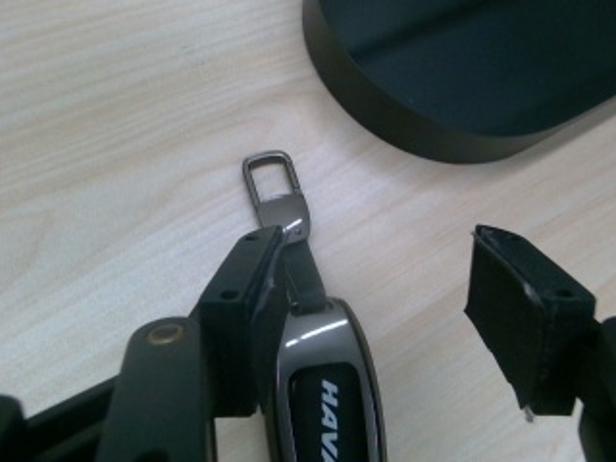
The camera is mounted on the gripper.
Input: I'm curious how wide the metal clasp near (283, 210) is.
Output: about 19 mm
Input: Estimate the camera's range to the metal clasp near (283, 210).
Output: about 167 mm
